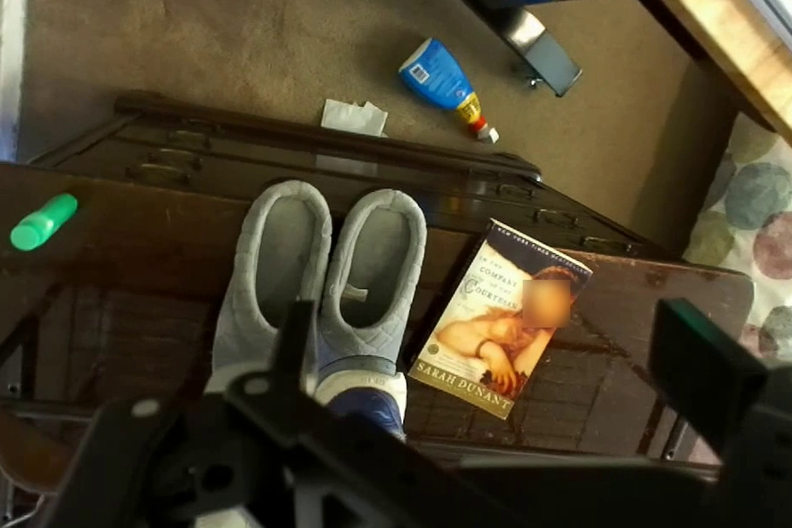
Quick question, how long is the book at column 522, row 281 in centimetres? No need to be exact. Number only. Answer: 20
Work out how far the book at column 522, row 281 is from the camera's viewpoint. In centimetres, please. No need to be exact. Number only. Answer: 70
